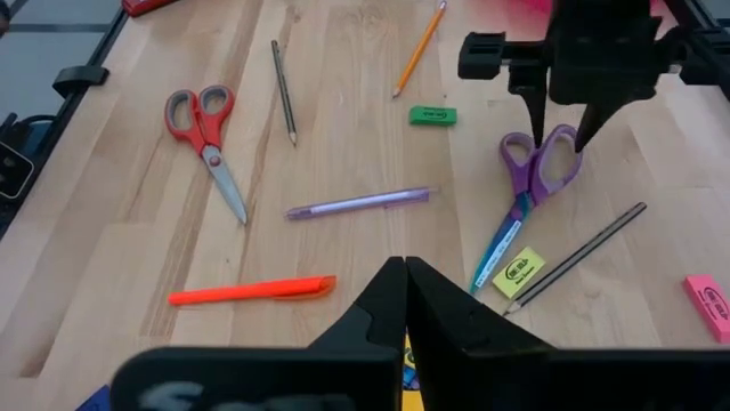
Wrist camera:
In the unaltered camera image, is the scissors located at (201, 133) to the left or right of the gripper? Format: JSON
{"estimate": "left"}
Which direction in the picture, right or left, would the scissors travel if it were pushed directly toward the gripper? Format: JSON
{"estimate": "right"}
If you stood in front of the camera looking at it, would the pink eraser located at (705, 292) be on your right? Format: JSON
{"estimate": "no"}
